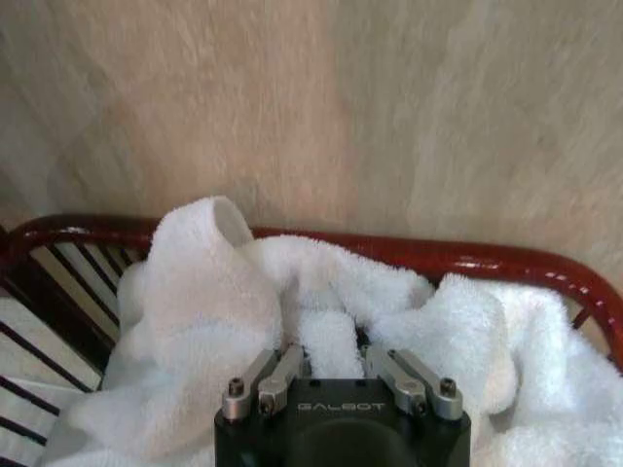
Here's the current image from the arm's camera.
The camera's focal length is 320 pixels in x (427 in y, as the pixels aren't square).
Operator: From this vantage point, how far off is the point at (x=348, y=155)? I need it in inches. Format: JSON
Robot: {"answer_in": 7.0}
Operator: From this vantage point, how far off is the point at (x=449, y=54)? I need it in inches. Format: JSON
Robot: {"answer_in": 5.5}
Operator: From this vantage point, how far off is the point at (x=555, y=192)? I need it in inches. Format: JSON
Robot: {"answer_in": 6.6}
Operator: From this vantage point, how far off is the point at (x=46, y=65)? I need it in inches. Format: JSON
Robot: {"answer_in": 7.0}
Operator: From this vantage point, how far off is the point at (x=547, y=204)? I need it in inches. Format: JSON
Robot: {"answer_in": 6.8}
